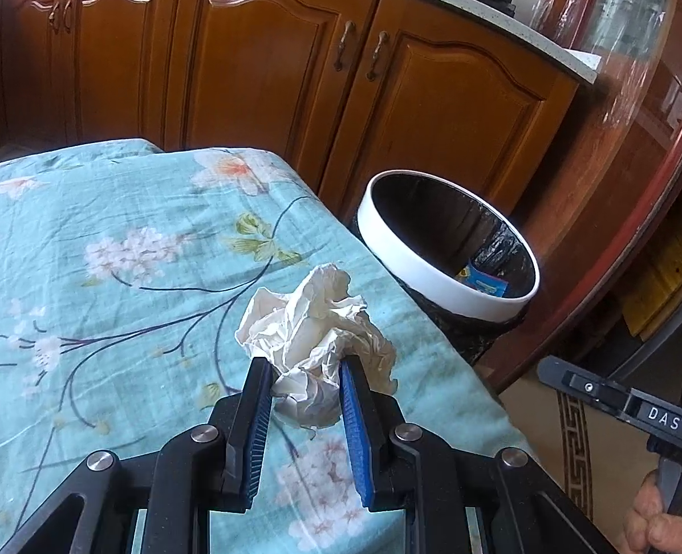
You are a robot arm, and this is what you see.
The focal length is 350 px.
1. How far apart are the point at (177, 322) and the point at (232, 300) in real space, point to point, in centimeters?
4.3 cm
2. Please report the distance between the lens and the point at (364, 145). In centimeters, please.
80.6 cm
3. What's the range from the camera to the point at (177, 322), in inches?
8.6 in
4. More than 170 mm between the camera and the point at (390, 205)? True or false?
true
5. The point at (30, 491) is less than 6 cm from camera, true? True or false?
false
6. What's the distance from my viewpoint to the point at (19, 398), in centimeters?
14.2 cm
